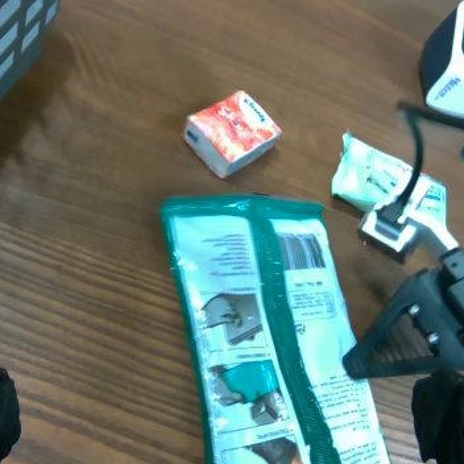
### Gripper-to-packet @ x=288, y=410 alignment offset, please.
Right 4.4 cm / down 15.2 cm

### How far laterally do the gripper fingers have to travel to be aligned with the barcode?
Right 6.0 cm

### What is the projected distance from the fingertips to the barcode along the approach direction?
23.0 cm

